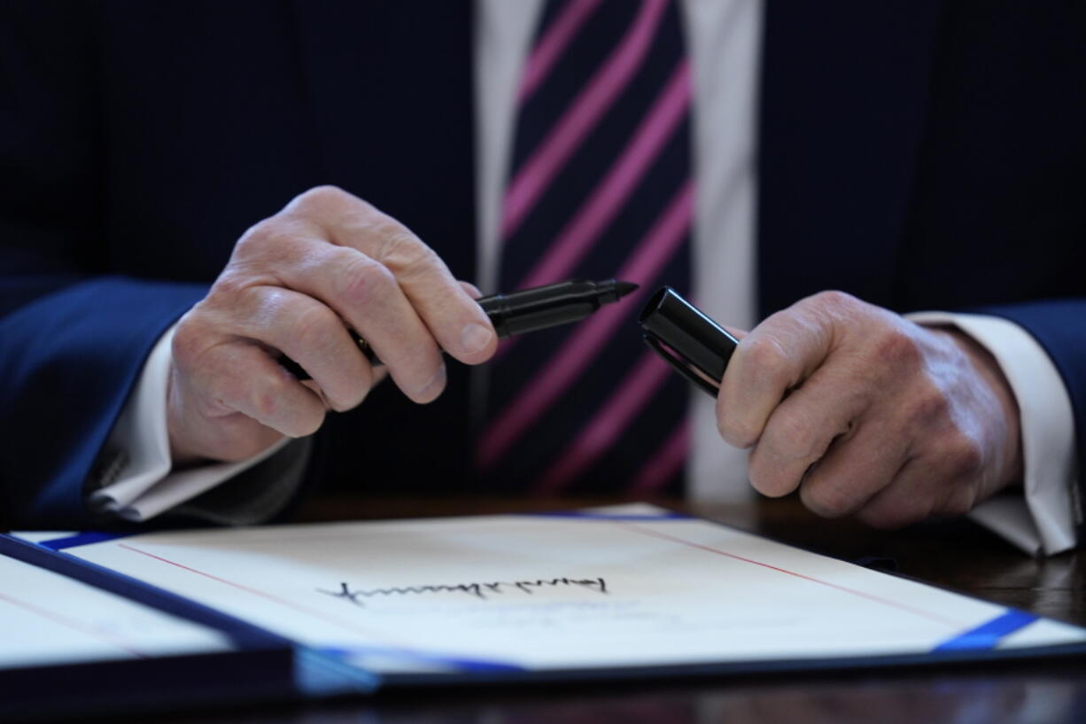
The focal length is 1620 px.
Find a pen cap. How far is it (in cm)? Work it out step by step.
Location: (686, 337)
Opposite edges: (648, 300), (724, 373)
Size in pixels = √((724 − 648)² + (373 − 300)²) = 105 px
Actual size ≈ 3.3 cm
Distance = focal length × actual size ÷ size in pixels = 1620 × 3.3 ÷ 105 = 50.9 cm
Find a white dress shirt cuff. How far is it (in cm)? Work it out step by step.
Location: (1038, 436)
Opposite edges: (1001, 319), (1053, 554)
Size in pixels = √((1053 − 1001)² + (554 − 319)²) = 241 px
Actual size ≈ 8.6 cm
Distance = focal length × actual size ÷ size in pixels = 1620 × 8.6 ÷ 241 = 57.8 cm
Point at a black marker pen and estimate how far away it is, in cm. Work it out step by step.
Location: (527, 312)
Opposite edges: (286, 368), (634, 286)
Size in pixels = √((634 − 286)² + (368 − 286)²) = 358 px
Actual size ≈ 11.7 cm
Distance = focal length × actual size ÷ size in pixels = 1620 × 11.7 ÷ 358 = 52.9 cm
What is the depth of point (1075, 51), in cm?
72.9
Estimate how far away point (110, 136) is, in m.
0.77
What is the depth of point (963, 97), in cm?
73.6
